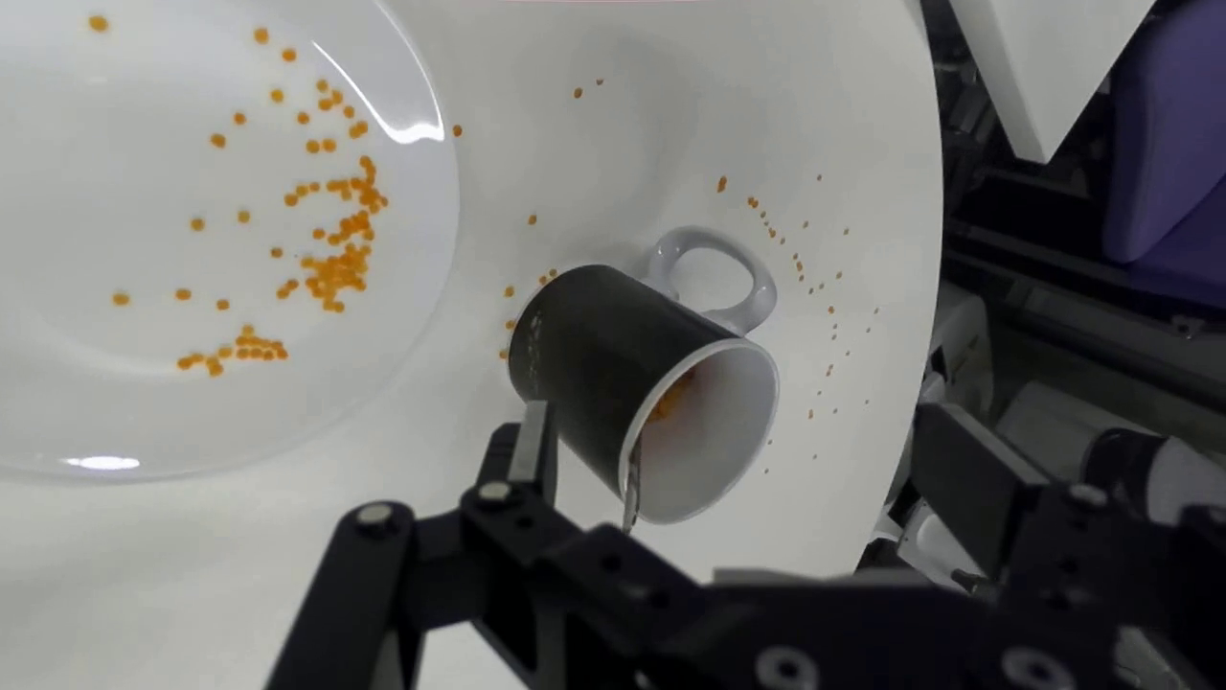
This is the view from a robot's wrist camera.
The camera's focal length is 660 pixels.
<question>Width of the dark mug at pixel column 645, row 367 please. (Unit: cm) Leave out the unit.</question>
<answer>11.5</answer>
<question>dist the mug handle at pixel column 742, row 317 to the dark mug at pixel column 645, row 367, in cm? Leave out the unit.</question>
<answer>5.5</answer>
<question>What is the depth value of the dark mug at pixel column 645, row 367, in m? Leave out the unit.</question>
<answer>0.254</answer>
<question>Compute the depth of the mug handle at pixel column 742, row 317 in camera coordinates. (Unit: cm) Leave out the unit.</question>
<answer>28.1</answer>
